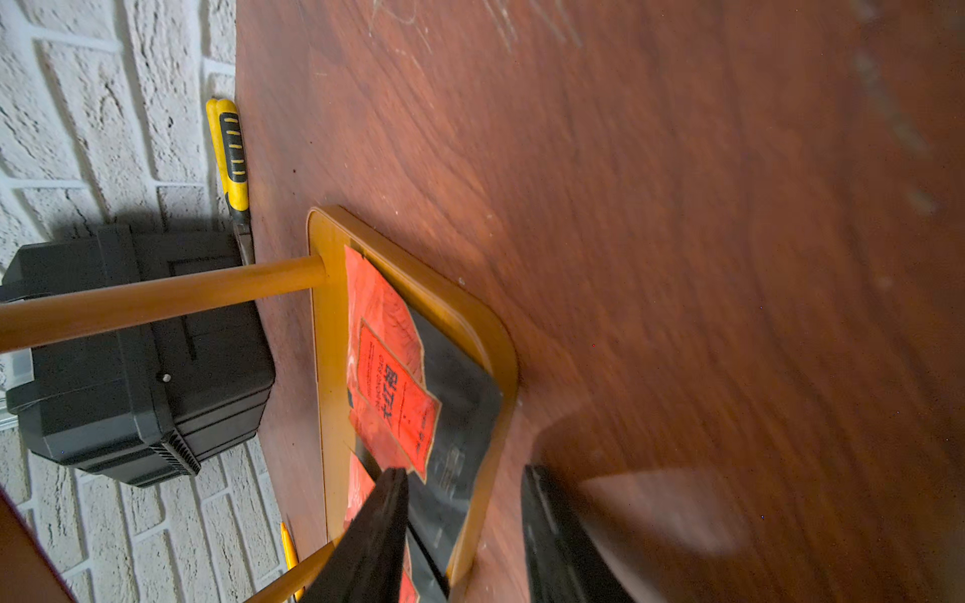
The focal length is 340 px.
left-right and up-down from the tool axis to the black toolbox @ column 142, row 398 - Left: 0.285 m, down: 0.119 m.
